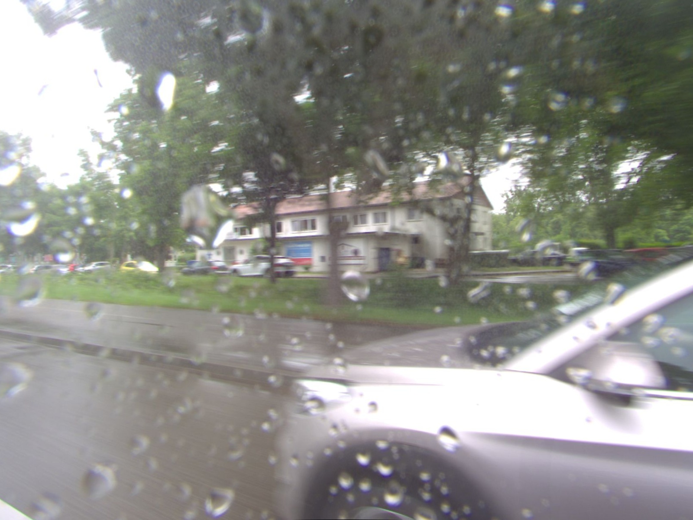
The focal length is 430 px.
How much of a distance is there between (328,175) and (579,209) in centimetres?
3785

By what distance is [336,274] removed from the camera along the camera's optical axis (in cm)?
1022

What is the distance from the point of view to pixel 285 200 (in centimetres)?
1398

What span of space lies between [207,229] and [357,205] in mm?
52524

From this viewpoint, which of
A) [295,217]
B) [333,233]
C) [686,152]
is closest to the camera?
[333,233]

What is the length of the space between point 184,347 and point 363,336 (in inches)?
121

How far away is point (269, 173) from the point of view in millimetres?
13474

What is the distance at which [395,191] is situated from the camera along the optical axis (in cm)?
3278

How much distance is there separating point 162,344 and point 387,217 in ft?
120

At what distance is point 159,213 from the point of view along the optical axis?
2674 centimetres

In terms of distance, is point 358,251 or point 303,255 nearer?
point 358,251

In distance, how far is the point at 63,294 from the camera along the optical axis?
17.0 m

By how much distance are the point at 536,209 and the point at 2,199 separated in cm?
4566

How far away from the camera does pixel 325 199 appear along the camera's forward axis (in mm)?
9828

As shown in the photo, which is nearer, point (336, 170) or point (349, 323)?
point (349, 323)

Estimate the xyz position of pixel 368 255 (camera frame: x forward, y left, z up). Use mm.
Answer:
(34364, -1802, 306)

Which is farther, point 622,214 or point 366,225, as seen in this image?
point 366,225

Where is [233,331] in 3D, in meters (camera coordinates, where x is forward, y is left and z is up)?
(8.48, 2.26, -1.37)

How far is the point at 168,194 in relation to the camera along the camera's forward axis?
27.7 m

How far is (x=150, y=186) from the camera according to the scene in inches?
1098

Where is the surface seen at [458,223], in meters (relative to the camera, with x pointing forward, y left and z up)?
(16.10, -4.22, 1.31)

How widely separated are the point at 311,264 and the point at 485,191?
21.4 meters

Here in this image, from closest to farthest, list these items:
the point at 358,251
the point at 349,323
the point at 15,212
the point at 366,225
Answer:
the point at 349,323
the point at 15,212
the point at 358,251
the point at 366,225
